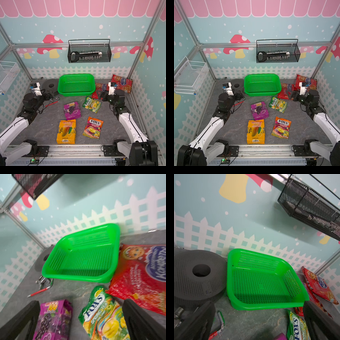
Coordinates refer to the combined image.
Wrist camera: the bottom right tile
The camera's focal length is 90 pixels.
1. What's the along-axis gap between the gripper tips and the grey perforated disc located at x=183, y=280 in mm? Answer in JSON.
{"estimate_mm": 154}
2. Say whether the arm needs to shift left or right to align with the grey perforated disc located at x=183, y=280. Answer in JSON.
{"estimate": "left"}
